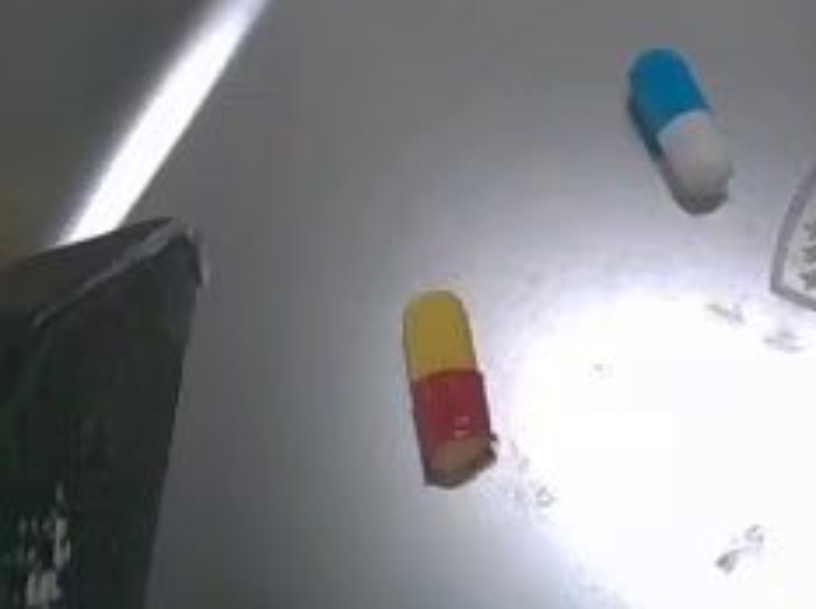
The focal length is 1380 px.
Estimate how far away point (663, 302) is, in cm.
16.2
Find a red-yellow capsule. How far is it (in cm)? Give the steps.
Pixel: (439, 344)
Endpoints: (429, 296), (463, 482)
Span in pixels = √((463 − 429)² + (482 − 296)²) = 189 px
Real span ≈ 2.1 cm
Depth = focal length × real span / span in pixels = 1380 × 2.1 / 189 = 15.3 cm
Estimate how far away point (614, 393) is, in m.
0.157
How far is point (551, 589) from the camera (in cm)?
14.6
